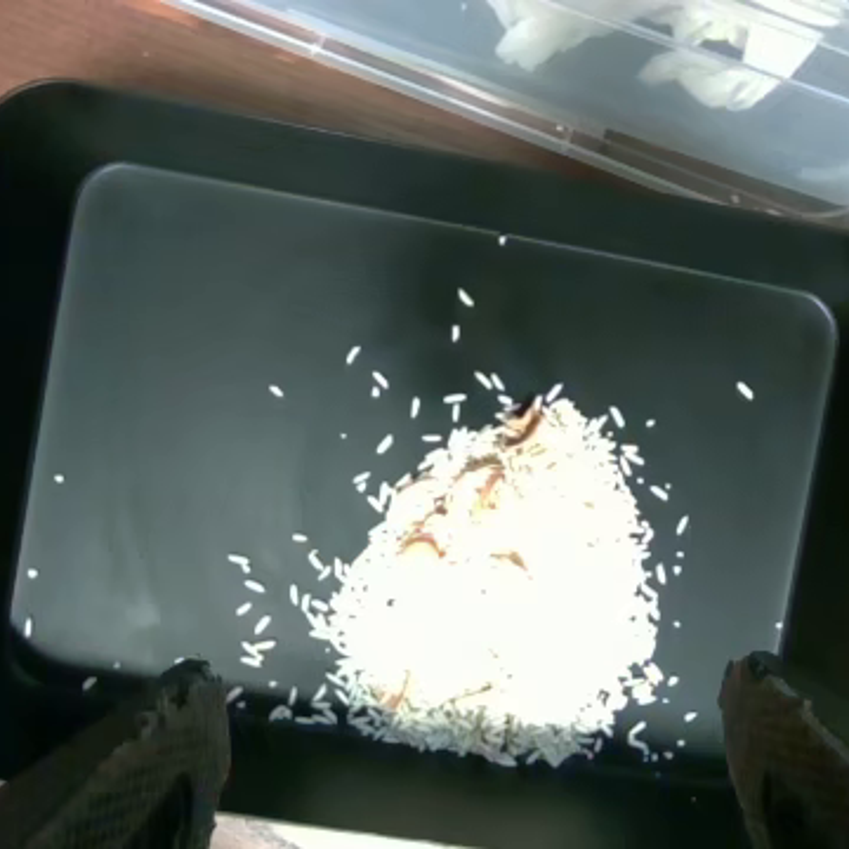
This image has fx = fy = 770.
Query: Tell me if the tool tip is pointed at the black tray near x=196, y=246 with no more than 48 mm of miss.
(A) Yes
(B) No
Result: B
